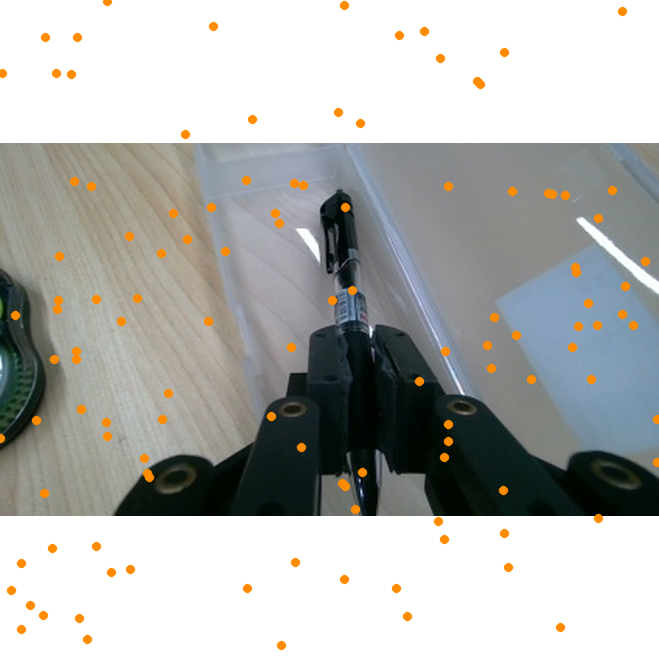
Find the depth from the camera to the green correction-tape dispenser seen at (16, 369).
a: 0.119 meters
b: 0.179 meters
a: 0.119 meters

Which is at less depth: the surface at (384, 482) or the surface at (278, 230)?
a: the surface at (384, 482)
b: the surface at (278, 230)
a: the surface at (384, 482)

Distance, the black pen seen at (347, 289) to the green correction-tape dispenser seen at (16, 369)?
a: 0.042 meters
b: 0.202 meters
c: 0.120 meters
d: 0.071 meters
c: 0.120 meters

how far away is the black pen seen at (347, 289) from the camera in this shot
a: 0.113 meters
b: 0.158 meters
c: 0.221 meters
a: 0.113 meters

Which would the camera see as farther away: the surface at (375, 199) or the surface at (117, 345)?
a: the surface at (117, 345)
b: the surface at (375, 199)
b: the surface at (375, 199)

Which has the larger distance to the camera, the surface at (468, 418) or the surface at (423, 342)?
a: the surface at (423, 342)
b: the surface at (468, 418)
a: the surface at (423, 342)

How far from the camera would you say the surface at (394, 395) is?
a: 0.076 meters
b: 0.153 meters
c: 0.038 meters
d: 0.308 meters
a: 0.076 meters

